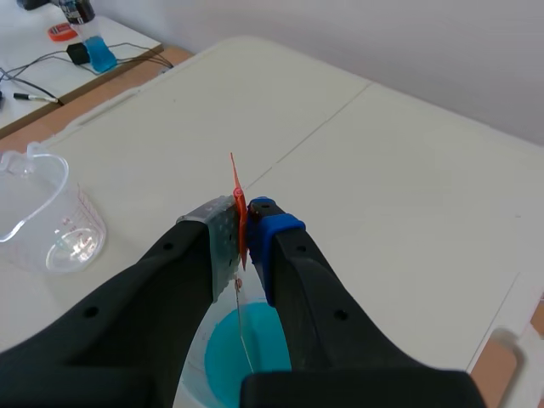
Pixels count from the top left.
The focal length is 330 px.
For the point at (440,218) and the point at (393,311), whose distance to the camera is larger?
point at (440,218)
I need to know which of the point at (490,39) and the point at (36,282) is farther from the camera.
point at (490,39)
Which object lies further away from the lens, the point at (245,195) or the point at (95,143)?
point at (95,143)
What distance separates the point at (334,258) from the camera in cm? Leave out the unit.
30.3
